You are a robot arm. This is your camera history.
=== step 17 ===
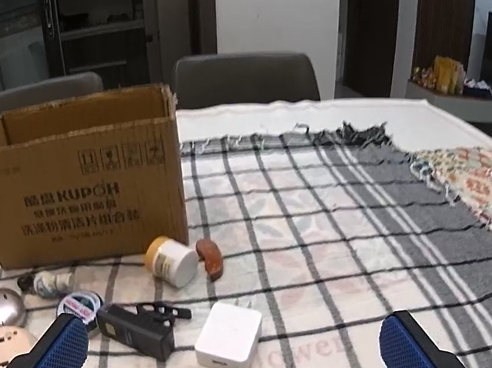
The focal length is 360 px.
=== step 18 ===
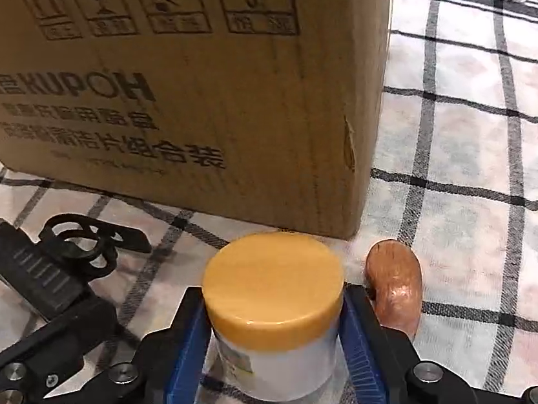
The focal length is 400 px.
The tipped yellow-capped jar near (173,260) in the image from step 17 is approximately 0.054 metres in width.
